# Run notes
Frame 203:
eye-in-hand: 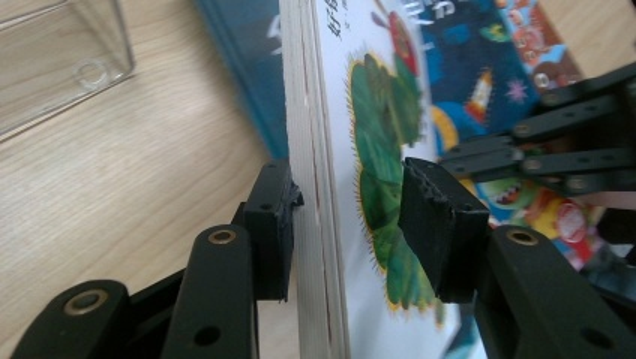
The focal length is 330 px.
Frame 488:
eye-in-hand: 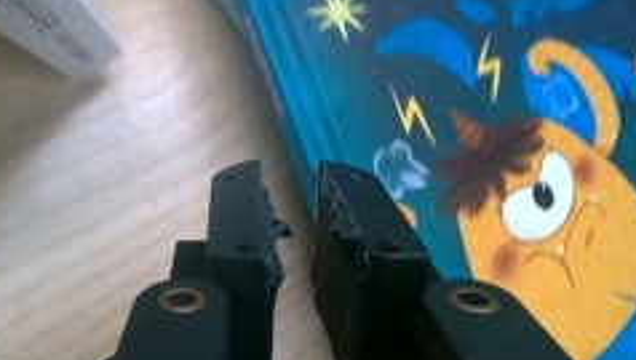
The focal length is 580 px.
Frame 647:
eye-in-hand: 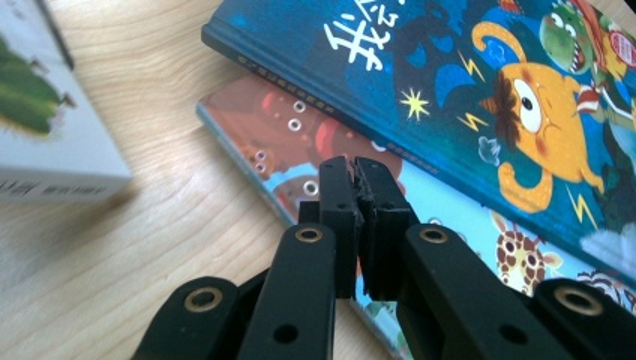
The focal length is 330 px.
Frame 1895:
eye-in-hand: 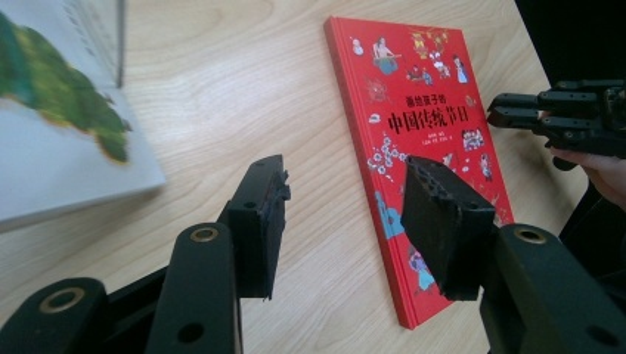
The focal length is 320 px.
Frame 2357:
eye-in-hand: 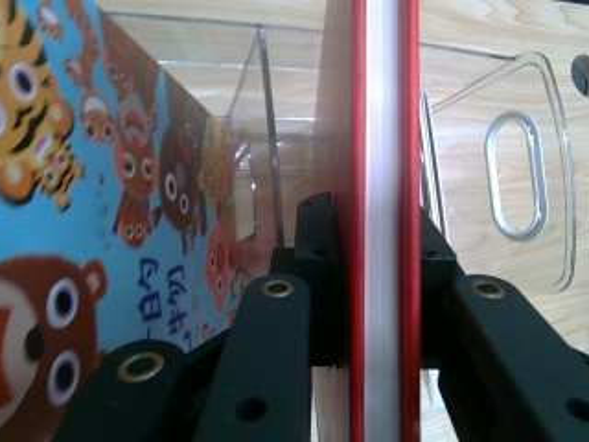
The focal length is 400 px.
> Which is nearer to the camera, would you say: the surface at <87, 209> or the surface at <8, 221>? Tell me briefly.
Looks like the surface at <8, 221>.
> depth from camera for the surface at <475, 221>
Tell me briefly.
I'd say 0.37 m.
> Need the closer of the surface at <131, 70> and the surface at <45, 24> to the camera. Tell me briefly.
The surface at <45, 24>, it seems.
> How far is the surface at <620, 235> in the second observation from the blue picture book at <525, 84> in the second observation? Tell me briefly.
Around 0.06 m, point to point.
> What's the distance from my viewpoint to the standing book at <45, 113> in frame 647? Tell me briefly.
It's about 0.10 m away.
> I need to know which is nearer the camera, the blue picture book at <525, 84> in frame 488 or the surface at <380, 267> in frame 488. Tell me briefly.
The surface at <380, 267> in frame 488, by the look of it.
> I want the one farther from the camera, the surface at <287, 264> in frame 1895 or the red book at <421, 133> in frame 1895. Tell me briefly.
That's the red book at <421, 133> in frame 1895.
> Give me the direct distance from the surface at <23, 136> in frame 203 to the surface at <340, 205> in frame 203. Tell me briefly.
Somewhere around 0.16 m.
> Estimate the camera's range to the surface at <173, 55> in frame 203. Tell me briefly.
Somewhere near 0.18 m.
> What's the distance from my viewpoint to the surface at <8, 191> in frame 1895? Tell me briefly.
The surface at <8, 191> in frame 1895 sits about 0.07 m away.
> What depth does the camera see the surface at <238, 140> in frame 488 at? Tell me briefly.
About 0.17 m.
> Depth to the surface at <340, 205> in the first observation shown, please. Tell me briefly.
Somewhere near 0.10 m.
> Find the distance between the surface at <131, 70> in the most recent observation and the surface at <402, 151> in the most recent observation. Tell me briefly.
Just about 0.12 m.
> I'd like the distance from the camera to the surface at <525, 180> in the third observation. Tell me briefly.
About 0.17 m.
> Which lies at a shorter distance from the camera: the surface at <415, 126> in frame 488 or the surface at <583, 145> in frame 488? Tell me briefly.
The surface at <415, 126> in frame 488 is closer.
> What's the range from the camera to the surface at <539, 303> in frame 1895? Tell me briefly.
It's about 0.05 m away.
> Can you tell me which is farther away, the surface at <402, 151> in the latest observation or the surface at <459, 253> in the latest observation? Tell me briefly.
The surface at <459, 253> in the latest observation.
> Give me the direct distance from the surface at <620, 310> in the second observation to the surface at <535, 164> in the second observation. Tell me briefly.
Around 0.05 m, point to point.
